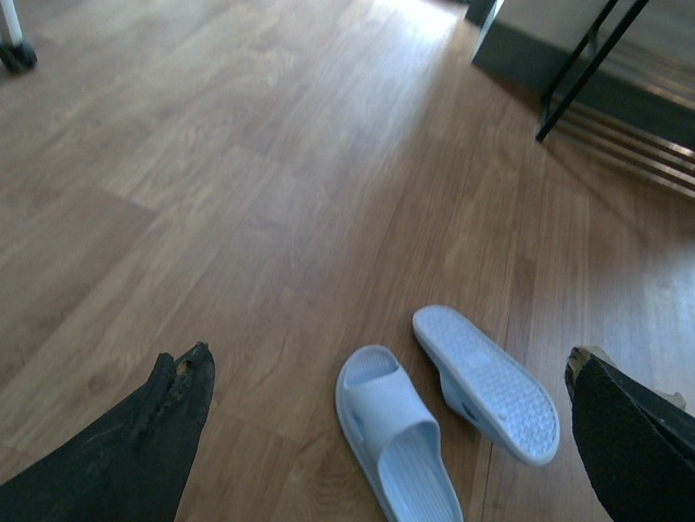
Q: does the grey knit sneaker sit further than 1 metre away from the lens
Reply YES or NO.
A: no grey knit sneaker visible
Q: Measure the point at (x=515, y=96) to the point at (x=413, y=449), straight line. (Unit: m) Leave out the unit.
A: 0.942
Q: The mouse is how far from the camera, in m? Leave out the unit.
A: not in the image
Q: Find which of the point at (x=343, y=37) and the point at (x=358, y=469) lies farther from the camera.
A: point at (x=343, y=37)
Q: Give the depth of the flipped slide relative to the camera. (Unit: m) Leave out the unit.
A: 0.502
